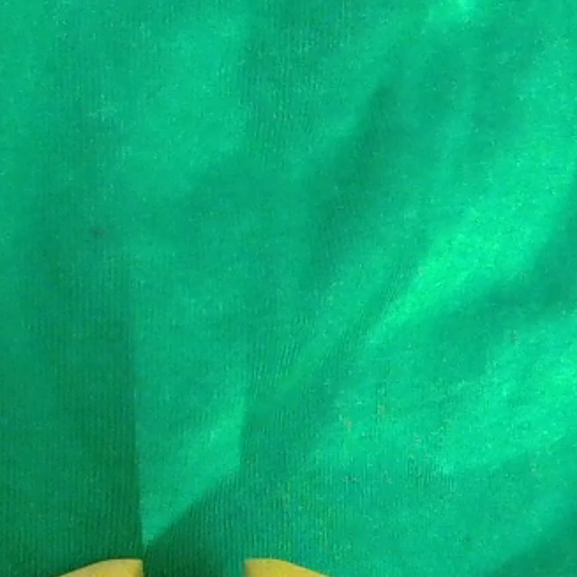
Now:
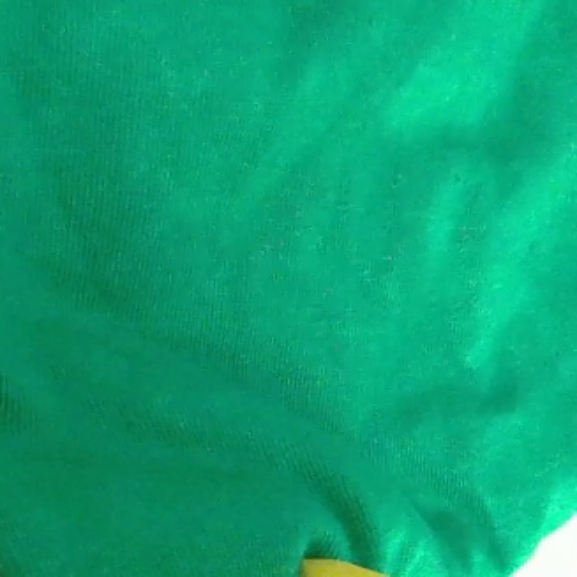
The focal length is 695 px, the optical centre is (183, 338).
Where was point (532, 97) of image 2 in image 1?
out of view
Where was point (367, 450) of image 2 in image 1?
out of view
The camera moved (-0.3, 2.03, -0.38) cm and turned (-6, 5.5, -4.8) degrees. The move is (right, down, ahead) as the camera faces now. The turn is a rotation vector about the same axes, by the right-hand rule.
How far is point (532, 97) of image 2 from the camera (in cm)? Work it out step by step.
In image 1: out of view, so can't triangulate
Depth ≈ 13.5 cm
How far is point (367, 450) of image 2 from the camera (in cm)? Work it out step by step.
In image 1: out of view, so can't triangulate
Depth ≈ 11.9 cm
